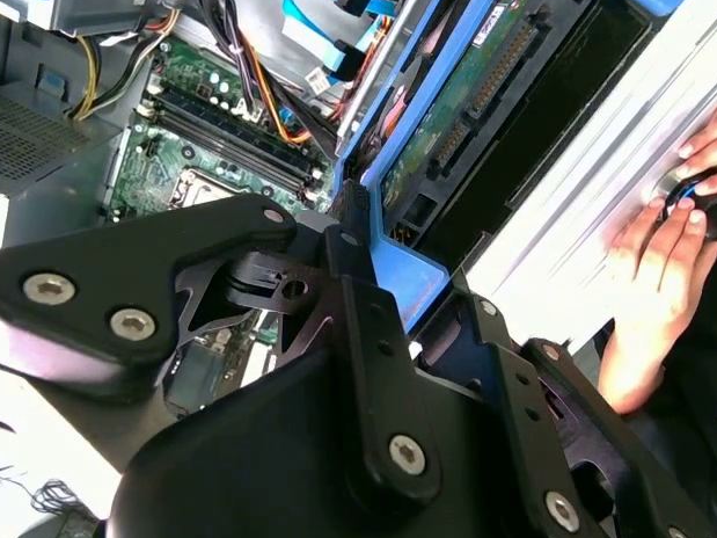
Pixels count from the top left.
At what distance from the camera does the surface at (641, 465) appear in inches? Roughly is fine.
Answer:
about 4 inches
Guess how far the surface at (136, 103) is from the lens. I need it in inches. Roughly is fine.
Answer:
about 15 inches
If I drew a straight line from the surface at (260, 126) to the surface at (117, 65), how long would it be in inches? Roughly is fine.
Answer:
about 5 inches
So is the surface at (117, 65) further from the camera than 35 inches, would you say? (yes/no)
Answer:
no
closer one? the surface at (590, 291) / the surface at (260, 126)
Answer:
the surface at (260, 126)
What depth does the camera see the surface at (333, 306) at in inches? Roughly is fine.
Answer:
about 4 inches
